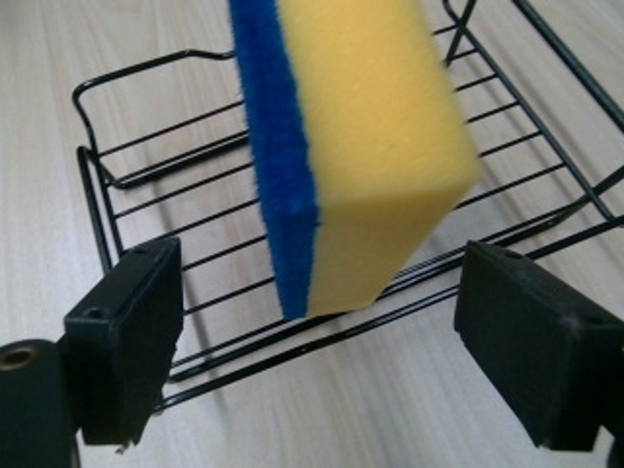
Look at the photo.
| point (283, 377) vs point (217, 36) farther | Point (217, 36). |
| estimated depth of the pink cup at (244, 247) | Not in frame. |
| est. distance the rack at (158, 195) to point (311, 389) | 12.7 centimetres. |
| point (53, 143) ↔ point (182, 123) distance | 7.9 centimetres. |
